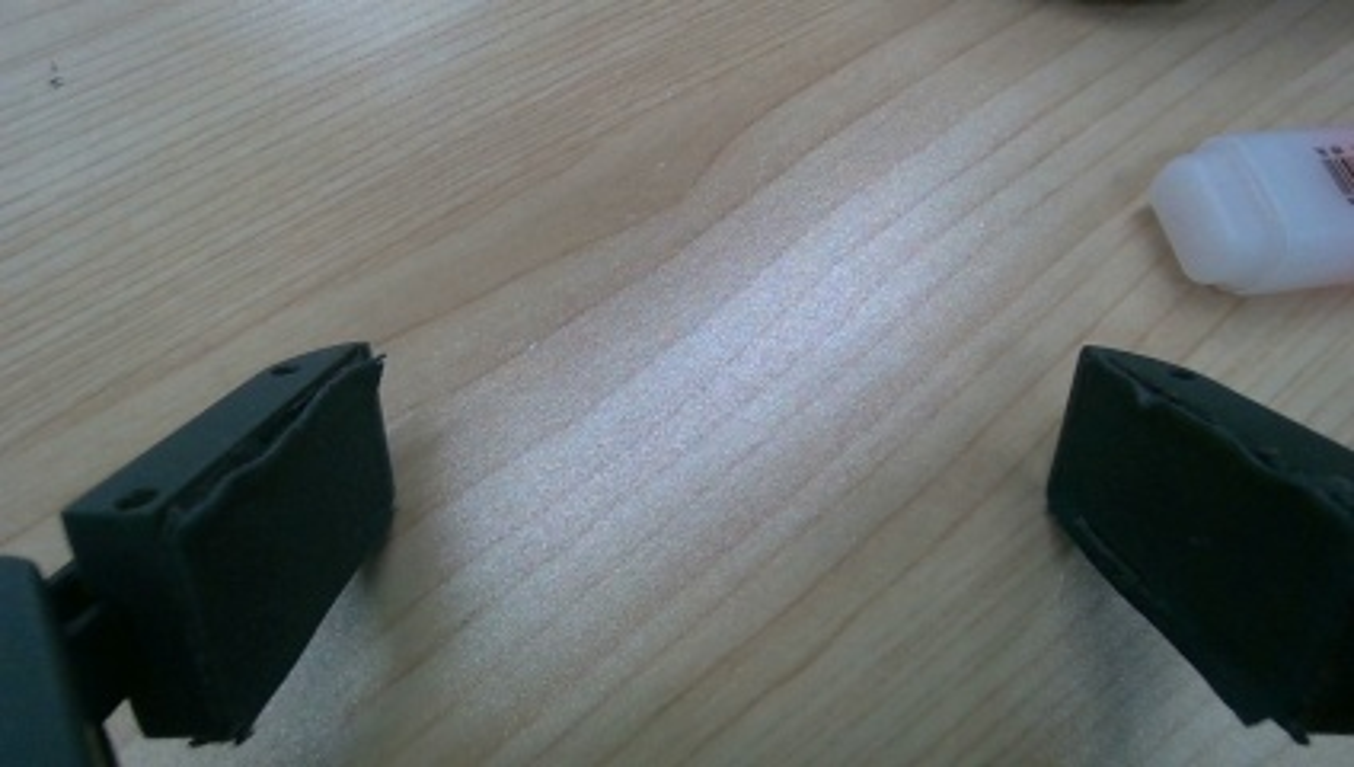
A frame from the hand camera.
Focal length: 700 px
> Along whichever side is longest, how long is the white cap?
22 mm.
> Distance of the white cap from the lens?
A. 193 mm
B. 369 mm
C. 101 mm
C
